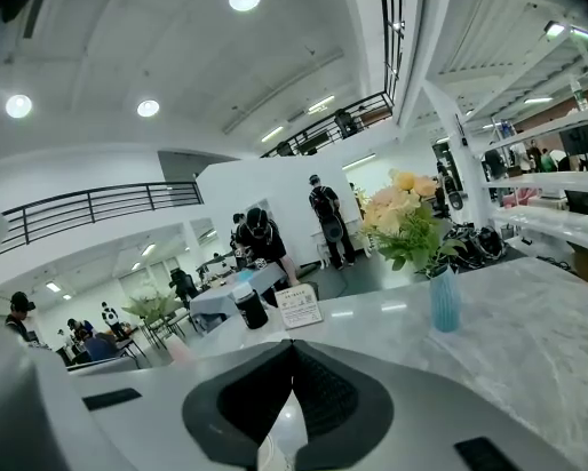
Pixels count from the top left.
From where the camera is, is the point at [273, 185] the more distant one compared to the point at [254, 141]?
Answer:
no
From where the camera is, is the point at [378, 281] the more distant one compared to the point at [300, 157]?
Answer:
no
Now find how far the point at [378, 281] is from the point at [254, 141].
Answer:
6.35 metres
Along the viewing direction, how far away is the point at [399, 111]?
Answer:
3.18 metres
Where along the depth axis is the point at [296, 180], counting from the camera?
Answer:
3.55 metres
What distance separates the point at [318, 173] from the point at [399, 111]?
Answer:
2.46 metres
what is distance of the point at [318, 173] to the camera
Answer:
3.42 metres
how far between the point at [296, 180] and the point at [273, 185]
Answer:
0.52 metres
